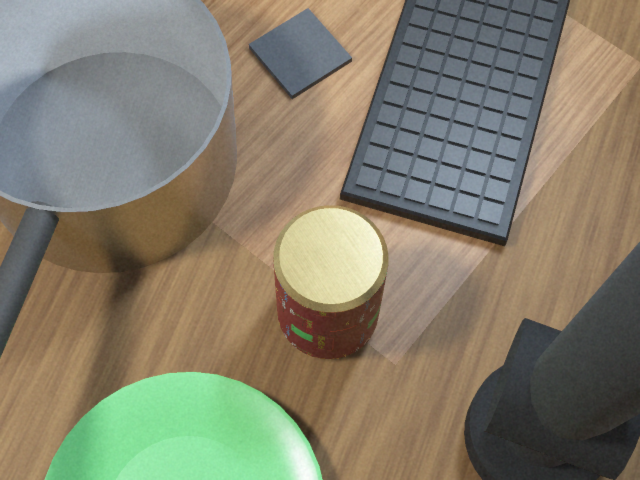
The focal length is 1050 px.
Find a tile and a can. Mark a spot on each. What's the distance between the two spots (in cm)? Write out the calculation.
Tile: pixel (300, 53), depth ≈ 85.1 cm
Can: pixel (329, 280), depth ≈ 66.3 cm
Difference across the image ≈ 17.8 cm
Depth difference = 85.1 - 66.3 = 18.8 cm
Distance = sqrt(difference across the image^2 + depth difference^2) = sqrt(17.8^2 + 18.8^2) = 25.9 cm
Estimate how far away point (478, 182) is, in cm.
79.5
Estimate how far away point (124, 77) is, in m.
0.843
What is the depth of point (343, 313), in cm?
66.3
